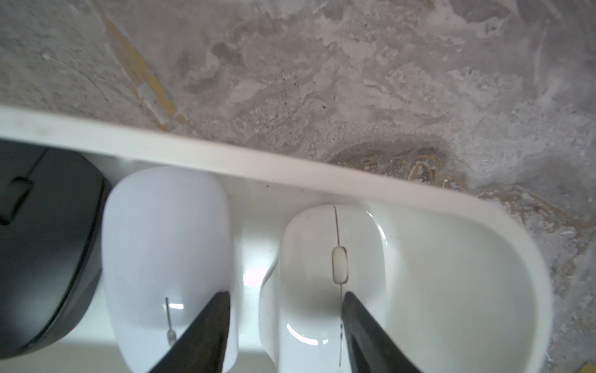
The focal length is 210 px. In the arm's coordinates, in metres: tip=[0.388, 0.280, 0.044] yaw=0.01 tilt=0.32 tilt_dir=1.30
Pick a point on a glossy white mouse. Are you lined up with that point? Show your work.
Glossy white mouse: at (306, 252)
Where the gripper would land: (287, 303)
Gap right in the image ≈ 0.008 m
Gap up in the image ≈ 0.021 m
Image right, in the arm's axes = (cos(yaw), sin(yaw)) = (cos(0.01), sin(0.01)) = (1.000, 0.010)
Image up, in the arm's axes = (-sin(yaw), cos(yaw)) = (-0.010, 1.000)
Move = gap right · image right + gap up · image up = 0.008 · (1.000, 0.010) + 0.021 · (-0.010, 1.000) = (0.008, 0.021) m
Goal = tip + move = (0.388, 0.280) + (0.008, 0.021) = (0.396, 0.301) m
Distance to move = √(0.008² + 0.021²) = 0.022 m
Lined up (within 0.02 m)? 0.022 ≥ 0.02, so no
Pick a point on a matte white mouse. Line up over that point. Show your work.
Matte white mouse: at (167, 232)
Where the gripper would land: (287, 303)
Gap right in the image ≈ -0.052 m
Gap up in the image ≈ 0.032 m
Image right, in the arm's axes = (cos(yaw), sin(yaw)) = (cos(0.01), sin(0.01)) = (1.000, 0.010)
Image up, in the arm's axes = (-sin(yaw), cos(yaw)) = (-0.010, 1.000)
Move = gap right · image right + gap up · image up = -0.052 · (1.000, 0.010) + 0.032 · (-0.010, 1.000) = (-0.052, 0.031) m
Goal = tip + move = (0.388, 0.280) + (-0.052, 0.031) = (0.336, 0.311) m
Distance to move = √((-0.052)² + 0.031²) = 0.061 m
Lined up to begin with (within 0.02 m)? 0.061 ≥ 0.02, so no
